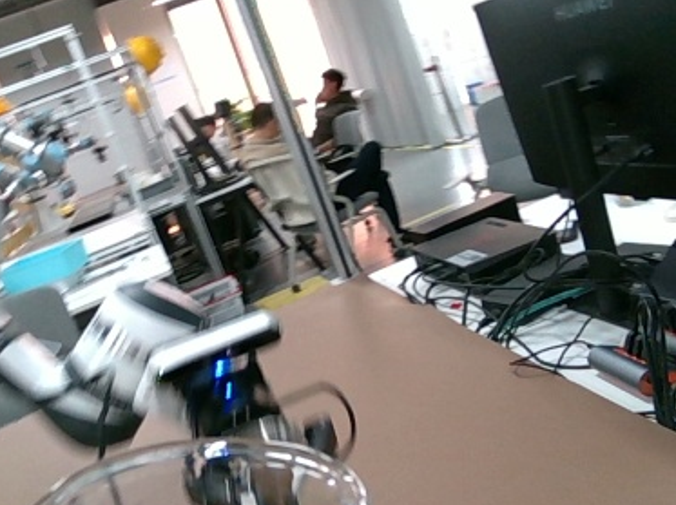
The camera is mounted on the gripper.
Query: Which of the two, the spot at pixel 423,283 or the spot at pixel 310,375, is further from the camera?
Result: The spot at pixel 423,283
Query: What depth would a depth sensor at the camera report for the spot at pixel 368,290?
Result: Roughly 55.7 inches
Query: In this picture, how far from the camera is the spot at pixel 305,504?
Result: Roughly 5.4 inches
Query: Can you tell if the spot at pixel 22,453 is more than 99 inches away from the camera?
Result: Nope
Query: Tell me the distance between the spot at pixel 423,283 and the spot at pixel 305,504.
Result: Roughly 47.8 inches
